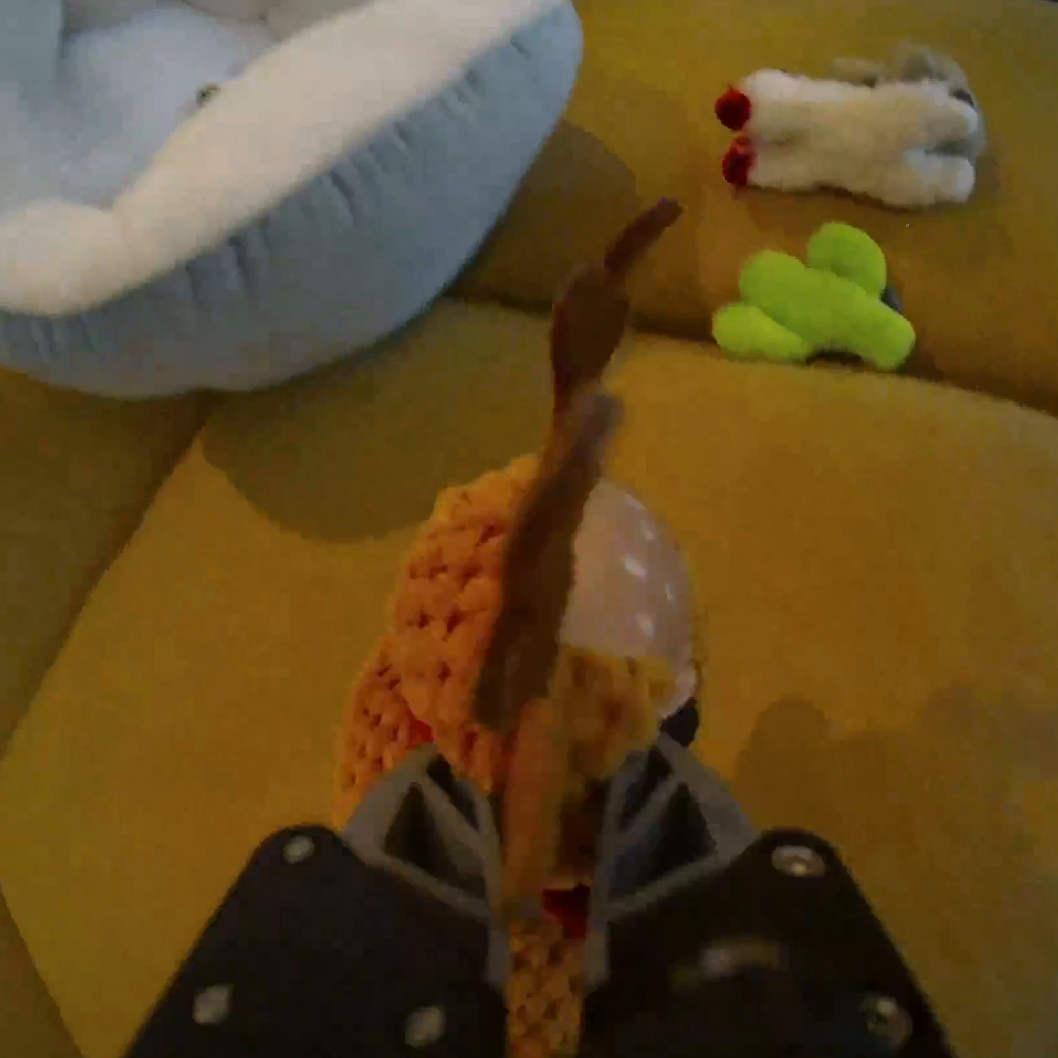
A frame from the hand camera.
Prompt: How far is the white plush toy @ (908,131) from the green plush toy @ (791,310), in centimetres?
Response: 12.4 centimetres

